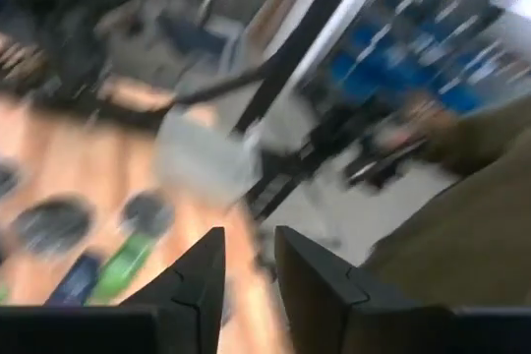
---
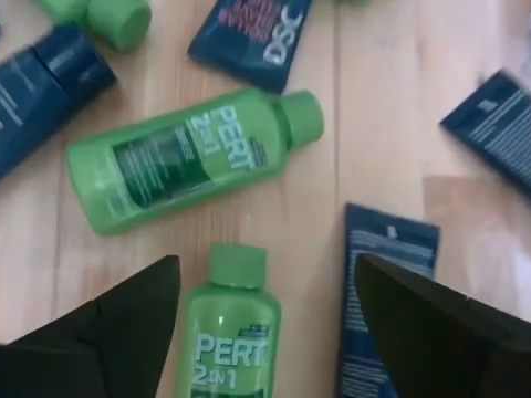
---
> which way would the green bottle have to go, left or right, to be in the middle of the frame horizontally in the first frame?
Right
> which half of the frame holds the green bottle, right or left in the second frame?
Left
